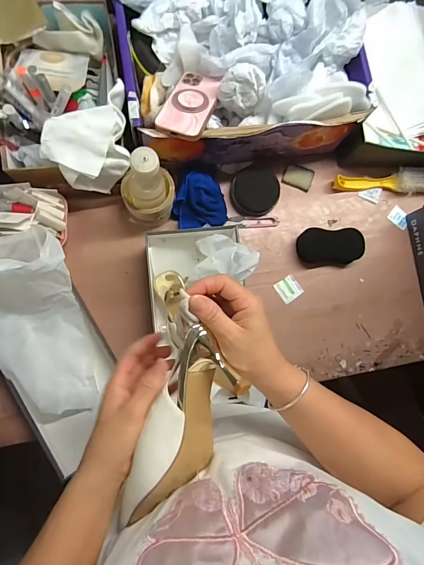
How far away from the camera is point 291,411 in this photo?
0.375m

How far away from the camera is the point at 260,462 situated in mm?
346

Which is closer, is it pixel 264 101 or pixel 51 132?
pixel 51 132

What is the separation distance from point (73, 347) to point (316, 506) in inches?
18.24

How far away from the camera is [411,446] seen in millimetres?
351

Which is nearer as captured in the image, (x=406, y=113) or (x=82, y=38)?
(x=82, y=38)

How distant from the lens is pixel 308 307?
2.174ft

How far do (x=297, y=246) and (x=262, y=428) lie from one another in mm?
372

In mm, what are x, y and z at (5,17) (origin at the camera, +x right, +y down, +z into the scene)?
(-335, -430, 553)

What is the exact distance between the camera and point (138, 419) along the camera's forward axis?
13.12 inches

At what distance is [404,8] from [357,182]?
336 mm

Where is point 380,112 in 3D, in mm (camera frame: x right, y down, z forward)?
(344, -347, 695)

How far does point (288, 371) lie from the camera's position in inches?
13.76

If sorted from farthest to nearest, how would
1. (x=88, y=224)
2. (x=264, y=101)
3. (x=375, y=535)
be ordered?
(x=88, y=224)
(x=264, y=101)
(x=375, y=535)

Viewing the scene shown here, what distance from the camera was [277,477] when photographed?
0.299 m

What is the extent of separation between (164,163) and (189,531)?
0.533 meters

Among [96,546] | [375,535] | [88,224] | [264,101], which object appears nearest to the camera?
[375,535]

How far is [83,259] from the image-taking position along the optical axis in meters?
0.612

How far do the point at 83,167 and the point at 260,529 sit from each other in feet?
1.638

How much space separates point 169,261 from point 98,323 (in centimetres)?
17.0

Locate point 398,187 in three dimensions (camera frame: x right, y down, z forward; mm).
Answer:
(375, -191, 684)

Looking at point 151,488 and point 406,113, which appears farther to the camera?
point 406,113

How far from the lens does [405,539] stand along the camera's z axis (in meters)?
0.234
